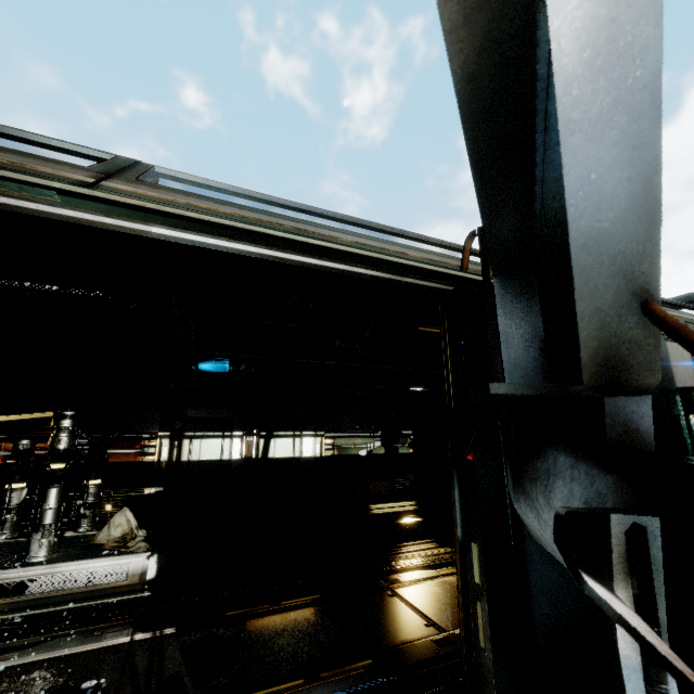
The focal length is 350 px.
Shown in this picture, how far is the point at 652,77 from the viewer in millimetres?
527

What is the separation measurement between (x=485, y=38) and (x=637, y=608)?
1.22 m

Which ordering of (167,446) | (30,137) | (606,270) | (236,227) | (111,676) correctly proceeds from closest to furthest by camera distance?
(606,270)
(236,227)
(30,137)
(111,676)
(167,446)

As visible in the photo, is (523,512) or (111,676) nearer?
(523,512)

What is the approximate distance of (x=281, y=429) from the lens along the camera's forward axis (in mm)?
9242

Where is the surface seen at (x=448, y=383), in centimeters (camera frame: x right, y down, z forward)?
(52, 19, 178)

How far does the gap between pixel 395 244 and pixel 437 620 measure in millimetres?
5048

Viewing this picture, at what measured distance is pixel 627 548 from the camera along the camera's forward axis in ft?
2.63

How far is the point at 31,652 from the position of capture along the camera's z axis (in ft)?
12.9

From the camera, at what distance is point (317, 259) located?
335 cm

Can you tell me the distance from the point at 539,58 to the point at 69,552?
8.58 meters

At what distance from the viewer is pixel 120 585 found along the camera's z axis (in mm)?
5551

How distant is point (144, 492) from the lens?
771 centimetres

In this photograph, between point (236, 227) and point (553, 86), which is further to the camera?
point (236, 227)

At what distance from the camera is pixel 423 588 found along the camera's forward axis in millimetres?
5621

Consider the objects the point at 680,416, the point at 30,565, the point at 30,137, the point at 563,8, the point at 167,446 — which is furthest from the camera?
the point at 167,446

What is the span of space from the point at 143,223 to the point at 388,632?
209 inches

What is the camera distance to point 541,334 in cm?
150

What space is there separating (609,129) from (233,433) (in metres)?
9.15

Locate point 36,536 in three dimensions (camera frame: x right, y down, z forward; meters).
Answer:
(-5.16, 3.14, 5.76)

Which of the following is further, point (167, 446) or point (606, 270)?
point (167, 446)

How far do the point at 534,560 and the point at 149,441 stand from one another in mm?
8656

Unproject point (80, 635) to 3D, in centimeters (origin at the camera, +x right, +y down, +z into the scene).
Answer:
(-326, 354, 425)
